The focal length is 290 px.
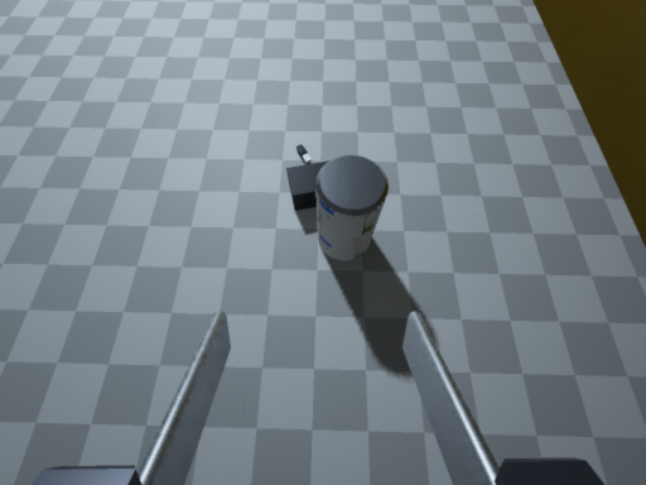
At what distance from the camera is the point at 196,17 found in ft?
1.838

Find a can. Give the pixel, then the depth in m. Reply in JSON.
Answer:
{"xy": [348, 205], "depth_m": 0.252}

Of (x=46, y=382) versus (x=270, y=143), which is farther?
(x=270, y=143)

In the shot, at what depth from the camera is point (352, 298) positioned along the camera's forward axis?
0.342 m

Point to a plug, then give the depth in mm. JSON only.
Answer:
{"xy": [303, 153], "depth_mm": 415}

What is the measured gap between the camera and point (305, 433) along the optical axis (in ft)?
0.945

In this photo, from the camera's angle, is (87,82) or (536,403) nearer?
(536,403)

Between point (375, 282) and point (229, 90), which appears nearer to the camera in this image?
point (375, 282)

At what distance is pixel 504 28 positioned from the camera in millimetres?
546

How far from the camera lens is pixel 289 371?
310 millimetres

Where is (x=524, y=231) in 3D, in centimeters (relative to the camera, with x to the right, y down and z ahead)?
(26.0, -1.4, 37.7)

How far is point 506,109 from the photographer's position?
0.463 metres

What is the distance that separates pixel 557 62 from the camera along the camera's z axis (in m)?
0.508

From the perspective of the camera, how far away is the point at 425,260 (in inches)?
14.20

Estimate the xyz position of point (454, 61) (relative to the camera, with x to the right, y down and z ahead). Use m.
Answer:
(0.230, -0.316, 0.509)

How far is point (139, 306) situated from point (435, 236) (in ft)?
1.209

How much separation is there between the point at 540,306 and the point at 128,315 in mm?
476

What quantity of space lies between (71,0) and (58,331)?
668 mm

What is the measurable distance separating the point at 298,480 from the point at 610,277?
0.419 metres
